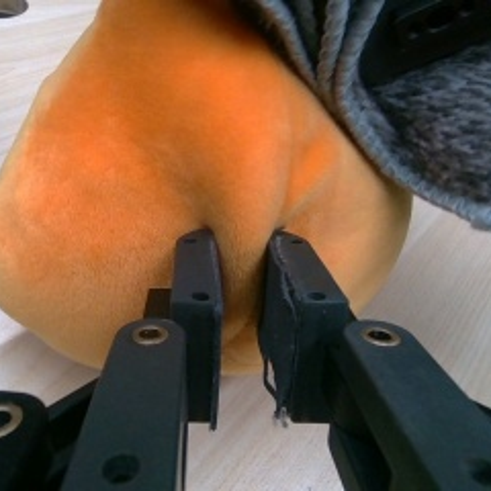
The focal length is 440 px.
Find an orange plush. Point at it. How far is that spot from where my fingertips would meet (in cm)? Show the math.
Where the fingertips would meet: pixel (240, 270), depth: about 11.2 cm
Orange plush: pixel (181, 140), depth: about 9.7 cm
Forward = object depth - fingertip depth = 9.7 - 11.2 = -1.5 cm
Right of the fingertips: about -1.4 cm
Down from the fingertips: about -2.9 cm
Straight-line distance = sqrt(forward^2 + right^2 + down^2) = sqrt((-1.5)^2 + (-1.4)^2 + (-2.9)^2) = 3.6 cm
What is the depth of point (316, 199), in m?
0.108
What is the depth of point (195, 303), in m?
0.075
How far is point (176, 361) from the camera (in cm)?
6.3
